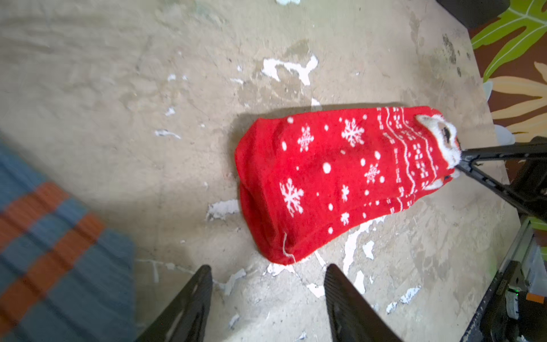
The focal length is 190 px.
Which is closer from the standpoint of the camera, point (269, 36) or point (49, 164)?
point (49, 164)

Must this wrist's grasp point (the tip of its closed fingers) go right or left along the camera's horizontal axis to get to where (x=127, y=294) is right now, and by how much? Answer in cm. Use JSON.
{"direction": "left", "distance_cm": 6.1}

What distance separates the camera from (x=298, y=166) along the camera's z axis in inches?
5.25

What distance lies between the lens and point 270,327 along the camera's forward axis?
0.119 m

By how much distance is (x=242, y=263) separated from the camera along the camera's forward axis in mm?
117

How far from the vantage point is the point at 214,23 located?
0.131 metres

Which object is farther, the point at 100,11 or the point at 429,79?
the point at 429,79

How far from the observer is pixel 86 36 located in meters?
0.096

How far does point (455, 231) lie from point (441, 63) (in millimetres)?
260

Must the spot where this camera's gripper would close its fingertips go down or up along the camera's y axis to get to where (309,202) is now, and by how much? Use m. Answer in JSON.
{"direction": "up", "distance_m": 0.028}

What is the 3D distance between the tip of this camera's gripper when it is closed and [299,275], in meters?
0.048

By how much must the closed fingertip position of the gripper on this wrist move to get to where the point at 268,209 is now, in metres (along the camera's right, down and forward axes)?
(-0.002, -0.027, 0.022)

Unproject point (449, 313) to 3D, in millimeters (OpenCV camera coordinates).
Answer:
(210, 160, 225)

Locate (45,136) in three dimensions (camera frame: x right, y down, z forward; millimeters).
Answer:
(-99, -13, 84)

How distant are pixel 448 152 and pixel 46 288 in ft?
0.915

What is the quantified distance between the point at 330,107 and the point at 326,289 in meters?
0.137

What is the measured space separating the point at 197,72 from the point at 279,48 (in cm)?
7.4

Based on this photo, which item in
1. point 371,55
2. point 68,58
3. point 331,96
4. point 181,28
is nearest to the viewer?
point 68,58

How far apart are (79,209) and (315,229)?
124 millimetres

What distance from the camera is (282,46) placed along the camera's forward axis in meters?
0.158

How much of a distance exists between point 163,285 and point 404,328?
0.217 m

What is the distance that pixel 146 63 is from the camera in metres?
0.107

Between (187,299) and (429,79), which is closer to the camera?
(187,299)

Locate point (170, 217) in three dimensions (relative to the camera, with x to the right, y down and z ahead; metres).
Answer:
(-0.054, 0.024, 0.102)

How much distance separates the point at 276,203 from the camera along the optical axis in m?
0.121

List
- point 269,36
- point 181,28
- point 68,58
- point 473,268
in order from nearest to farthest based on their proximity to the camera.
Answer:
1. point 68,58
2. point 181,28
3. point 269,36
4. point 473,268

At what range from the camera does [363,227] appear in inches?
6.81
